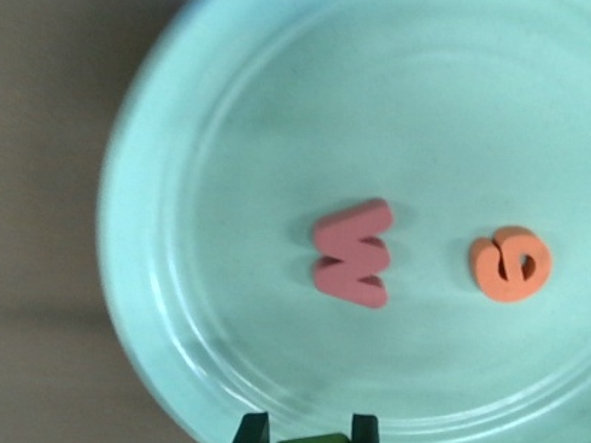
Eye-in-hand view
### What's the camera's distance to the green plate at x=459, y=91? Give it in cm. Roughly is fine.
~16 cm

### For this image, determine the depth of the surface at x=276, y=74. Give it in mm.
~154 mm

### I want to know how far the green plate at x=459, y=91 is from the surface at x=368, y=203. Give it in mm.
~43 mm

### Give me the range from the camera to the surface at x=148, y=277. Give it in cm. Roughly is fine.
~16 cm

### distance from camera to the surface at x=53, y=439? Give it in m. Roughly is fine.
~0.21 m

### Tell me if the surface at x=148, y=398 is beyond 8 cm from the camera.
yes

